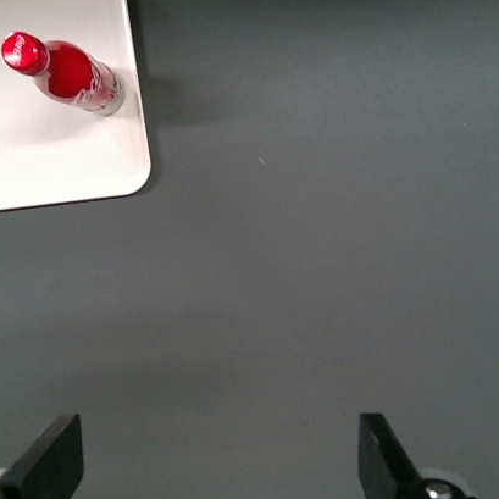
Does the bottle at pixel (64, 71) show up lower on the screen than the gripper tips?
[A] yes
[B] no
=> B
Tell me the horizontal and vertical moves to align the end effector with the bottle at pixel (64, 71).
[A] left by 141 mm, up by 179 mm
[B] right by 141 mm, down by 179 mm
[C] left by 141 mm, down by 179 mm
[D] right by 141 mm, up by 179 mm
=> A
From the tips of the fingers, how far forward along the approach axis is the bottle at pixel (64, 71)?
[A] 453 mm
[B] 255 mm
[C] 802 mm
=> B
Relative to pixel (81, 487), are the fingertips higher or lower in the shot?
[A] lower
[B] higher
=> B
